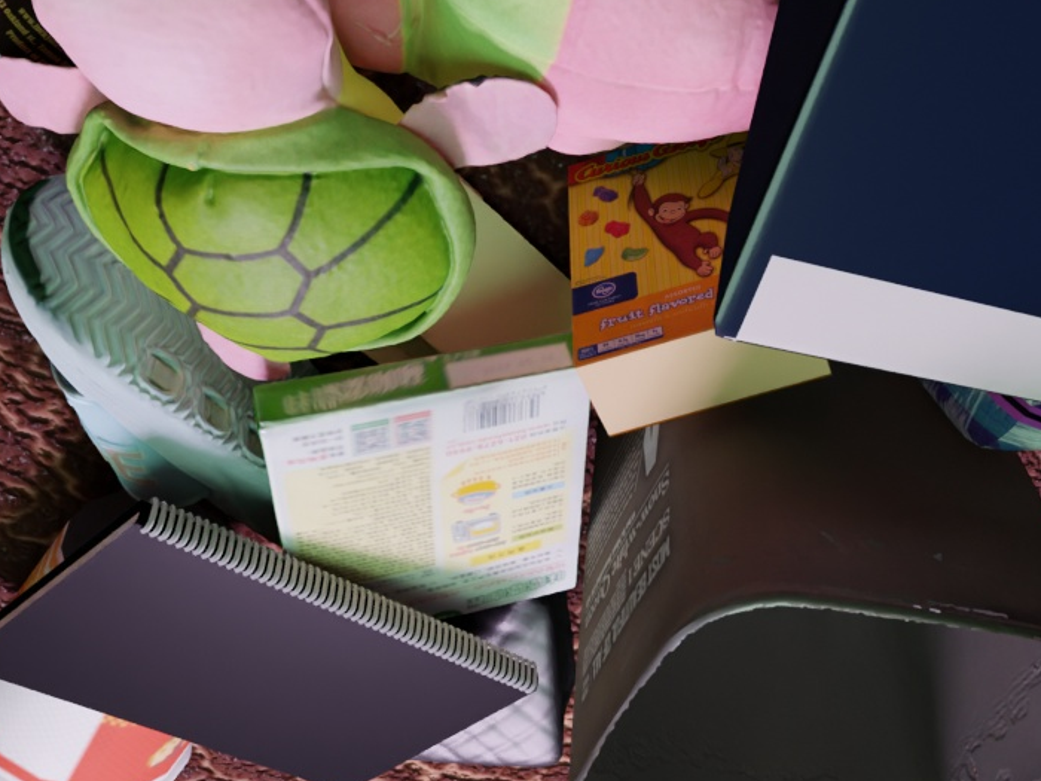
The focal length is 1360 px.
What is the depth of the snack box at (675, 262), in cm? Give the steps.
Endpoints: (633, 146), (706, 410)
Actual size ≈ 11.1 cm
Size in pixels = √((706 − 633)² + (410 − 146)²) = 274 px
Depth = focal length × actual size / size in pixels = 1360 × 11.1 / 274 = 55.1 cm
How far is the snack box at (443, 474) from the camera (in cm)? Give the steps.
Endpoints: (259, 438), (588, 438)
Actual size ≈ 14.4 cm
Size in pixels = 588 − 259 = 329 px
Depth = focal length × actual size / size in pixels = 1360 × 14.4 / 329 = 59.5 cm
